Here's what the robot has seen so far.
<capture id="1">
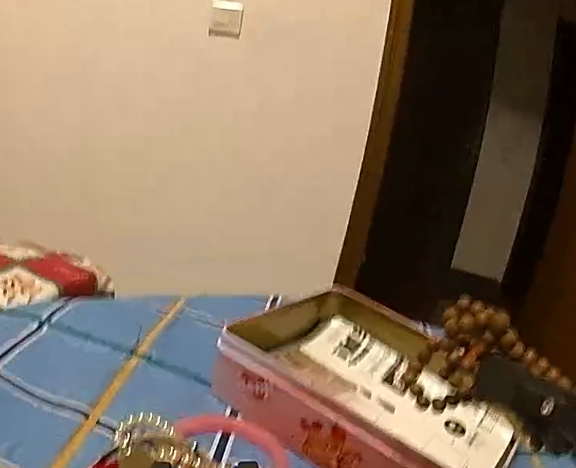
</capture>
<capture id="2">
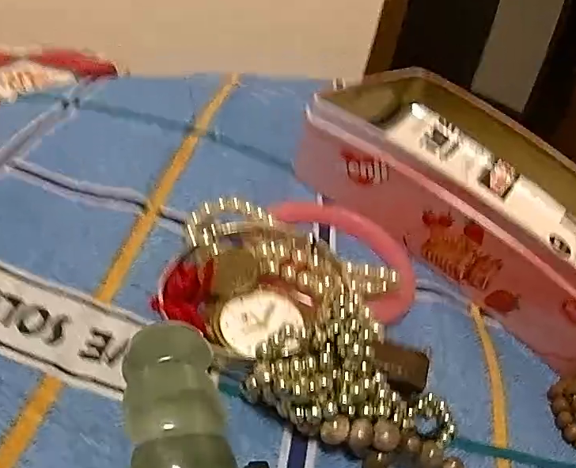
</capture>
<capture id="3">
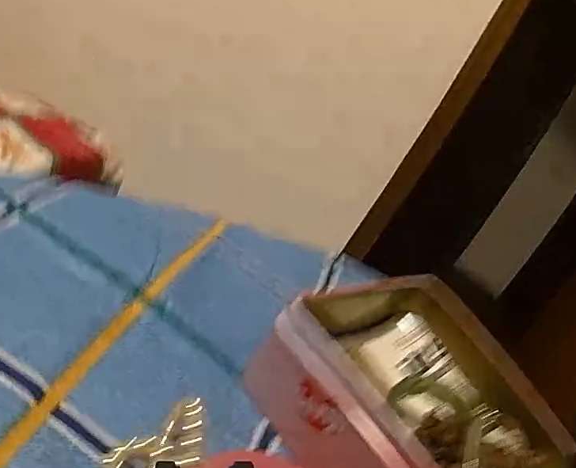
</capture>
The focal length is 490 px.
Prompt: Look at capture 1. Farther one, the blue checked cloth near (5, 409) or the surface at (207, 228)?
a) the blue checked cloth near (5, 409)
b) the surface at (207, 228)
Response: b)

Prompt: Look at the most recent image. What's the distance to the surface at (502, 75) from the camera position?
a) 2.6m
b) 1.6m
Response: a)

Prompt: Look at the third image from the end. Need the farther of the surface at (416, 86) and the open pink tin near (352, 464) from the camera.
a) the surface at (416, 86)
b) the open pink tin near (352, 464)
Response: a)

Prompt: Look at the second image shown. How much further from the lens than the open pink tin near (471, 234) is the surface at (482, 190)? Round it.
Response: 0.1m.

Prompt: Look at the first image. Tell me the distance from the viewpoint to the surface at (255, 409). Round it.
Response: 0.3m.

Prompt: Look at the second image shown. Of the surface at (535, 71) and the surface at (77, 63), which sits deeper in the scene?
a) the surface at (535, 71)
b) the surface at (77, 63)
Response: a)

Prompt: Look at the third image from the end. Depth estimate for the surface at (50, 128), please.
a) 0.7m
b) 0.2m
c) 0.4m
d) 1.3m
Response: d)

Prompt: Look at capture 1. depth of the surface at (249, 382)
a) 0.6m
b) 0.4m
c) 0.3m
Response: c)

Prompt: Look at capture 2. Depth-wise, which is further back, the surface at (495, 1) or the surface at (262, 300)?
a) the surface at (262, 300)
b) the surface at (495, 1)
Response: b)

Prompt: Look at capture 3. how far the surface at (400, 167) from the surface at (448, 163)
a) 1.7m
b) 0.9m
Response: a)

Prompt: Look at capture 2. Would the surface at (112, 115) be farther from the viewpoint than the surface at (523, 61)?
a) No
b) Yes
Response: a)

